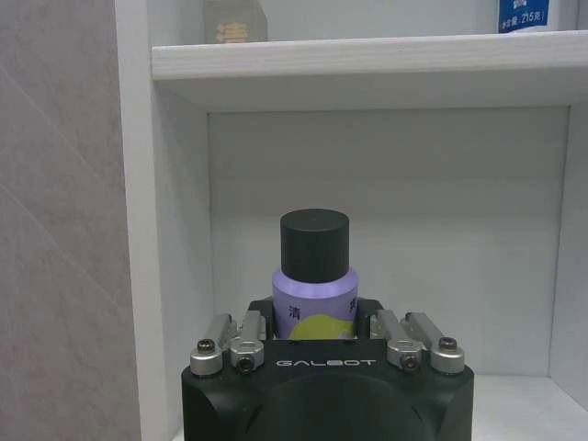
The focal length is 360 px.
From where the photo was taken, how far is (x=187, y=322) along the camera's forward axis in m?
0.221

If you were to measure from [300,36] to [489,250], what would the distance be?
0.206 metres

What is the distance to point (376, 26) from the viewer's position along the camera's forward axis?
0.241 meters

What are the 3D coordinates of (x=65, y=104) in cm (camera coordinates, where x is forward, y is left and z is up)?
(24.4, 16.2, 8.4)

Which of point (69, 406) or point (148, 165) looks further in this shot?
point (69, 406)

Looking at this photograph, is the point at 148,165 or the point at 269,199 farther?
the point at 269,199

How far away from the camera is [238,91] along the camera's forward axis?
20.7 cm

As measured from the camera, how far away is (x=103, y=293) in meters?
0.260

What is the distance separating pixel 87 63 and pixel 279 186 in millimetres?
156

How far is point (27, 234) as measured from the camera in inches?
10.17

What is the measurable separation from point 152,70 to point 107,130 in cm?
8.9

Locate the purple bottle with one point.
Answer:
[312,289]

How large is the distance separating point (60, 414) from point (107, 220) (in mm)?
164

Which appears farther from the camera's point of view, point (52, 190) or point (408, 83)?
point (52, 190)

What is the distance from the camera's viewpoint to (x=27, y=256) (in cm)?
26.1

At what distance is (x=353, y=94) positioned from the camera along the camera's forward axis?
21.4 centimetres

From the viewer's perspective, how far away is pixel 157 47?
178 mm

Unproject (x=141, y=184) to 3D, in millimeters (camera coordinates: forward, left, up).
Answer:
(179, 79, 21)
